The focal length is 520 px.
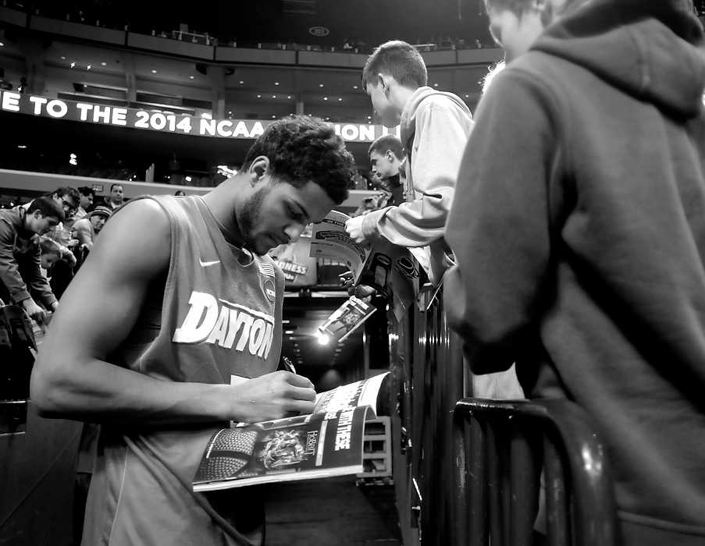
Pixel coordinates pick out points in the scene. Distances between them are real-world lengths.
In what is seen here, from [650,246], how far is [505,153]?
0.21 meters

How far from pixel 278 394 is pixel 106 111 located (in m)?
23.2

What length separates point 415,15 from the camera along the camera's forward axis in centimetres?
2598

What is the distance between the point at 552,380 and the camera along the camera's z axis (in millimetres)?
722

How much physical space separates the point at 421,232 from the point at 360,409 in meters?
0.94

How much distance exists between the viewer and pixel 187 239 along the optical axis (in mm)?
1243

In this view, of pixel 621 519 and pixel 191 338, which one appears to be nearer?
pixel 621 519

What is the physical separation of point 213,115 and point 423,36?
38.7 ft

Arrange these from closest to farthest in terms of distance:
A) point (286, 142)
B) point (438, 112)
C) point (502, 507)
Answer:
point (502, 507)
point (286, 142)
point (438, 112)

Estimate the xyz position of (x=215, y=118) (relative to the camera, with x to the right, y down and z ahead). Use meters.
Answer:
(-6.26, -7.02, 23.50)

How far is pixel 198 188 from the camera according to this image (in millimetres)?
21500

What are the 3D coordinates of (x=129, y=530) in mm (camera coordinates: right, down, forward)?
(-479, 553, 1109)

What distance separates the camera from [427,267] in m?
2.19

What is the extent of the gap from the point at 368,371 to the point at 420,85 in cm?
543

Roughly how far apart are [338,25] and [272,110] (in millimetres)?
5476

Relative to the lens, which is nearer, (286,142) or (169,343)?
(169,343)

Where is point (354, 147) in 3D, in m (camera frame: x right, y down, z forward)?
(0.07, -5.75, 23.66)

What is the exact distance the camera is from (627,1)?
0.68 m

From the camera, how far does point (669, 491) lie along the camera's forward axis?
592mm

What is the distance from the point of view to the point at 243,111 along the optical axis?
2725cm

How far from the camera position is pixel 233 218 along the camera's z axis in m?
1.44

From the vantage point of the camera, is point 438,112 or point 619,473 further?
point 438,112

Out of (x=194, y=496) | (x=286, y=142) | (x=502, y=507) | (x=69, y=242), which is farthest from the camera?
(x=69, y=242)
